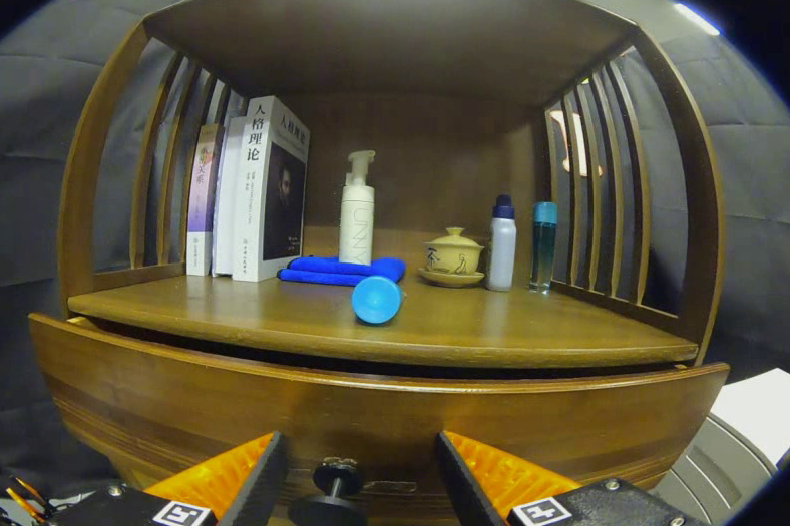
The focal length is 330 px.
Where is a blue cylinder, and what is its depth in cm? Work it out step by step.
Location: (377, 299)
Opposite edges: (353, 293), (399, 308)
Size in the image = √((399 − 353)² + (308 − 293)²) = 48 px
True size ≈ 3.2 cm
Depth = focal length × true size ÷ size in the image = 330 × 3.2 ÷ 48 = 22.0 cm
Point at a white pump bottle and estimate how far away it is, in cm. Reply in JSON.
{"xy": [357, 210], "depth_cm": 40.9}
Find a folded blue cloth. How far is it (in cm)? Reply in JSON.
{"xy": [330, 271], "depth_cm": 37.9}
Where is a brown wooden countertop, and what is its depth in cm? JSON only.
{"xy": [510, 331], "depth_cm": 20.7}
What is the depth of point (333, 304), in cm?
26.9
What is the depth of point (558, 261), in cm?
45.2
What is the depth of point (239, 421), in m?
0.14
